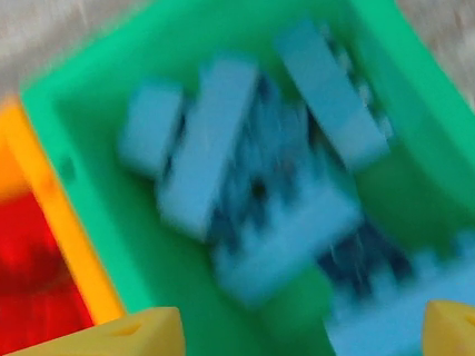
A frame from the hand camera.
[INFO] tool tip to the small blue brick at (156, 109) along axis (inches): 3.3
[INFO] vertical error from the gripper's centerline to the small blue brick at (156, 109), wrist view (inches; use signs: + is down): -0.8
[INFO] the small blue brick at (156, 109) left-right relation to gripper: left
